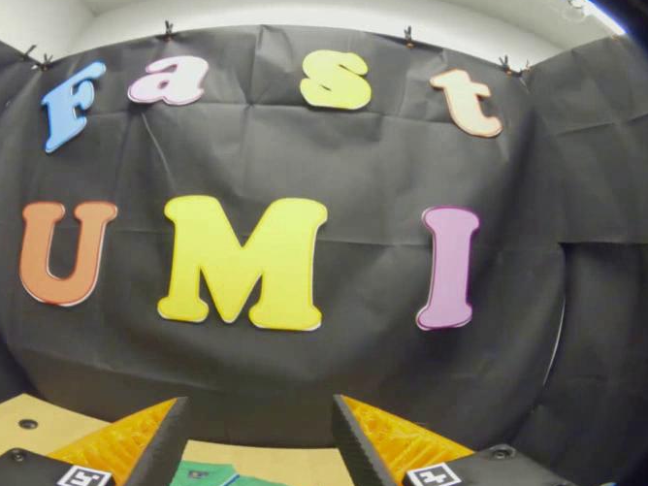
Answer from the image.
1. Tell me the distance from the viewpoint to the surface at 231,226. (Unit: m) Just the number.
0.639
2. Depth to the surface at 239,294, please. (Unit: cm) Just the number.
61.4
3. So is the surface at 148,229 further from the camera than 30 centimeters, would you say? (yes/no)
yes
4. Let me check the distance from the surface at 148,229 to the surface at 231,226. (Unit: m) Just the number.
0.191
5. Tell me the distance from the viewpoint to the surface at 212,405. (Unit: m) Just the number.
0.567
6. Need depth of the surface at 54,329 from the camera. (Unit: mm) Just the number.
516
